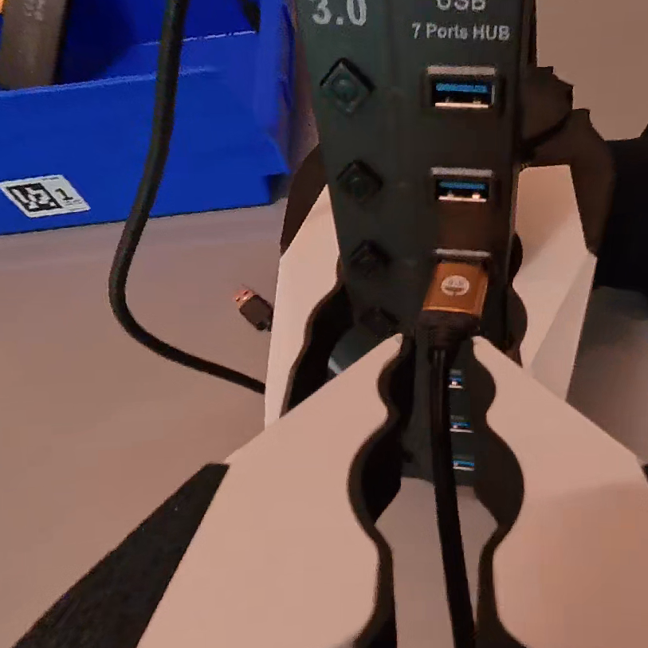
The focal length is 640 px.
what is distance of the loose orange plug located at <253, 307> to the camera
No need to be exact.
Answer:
390 mm.
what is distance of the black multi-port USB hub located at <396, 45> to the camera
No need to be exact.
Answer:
140 mm.
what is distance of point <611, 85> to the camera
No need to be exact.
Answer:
449 mm.
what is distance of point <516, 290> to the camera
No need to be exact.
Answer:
167 mm.
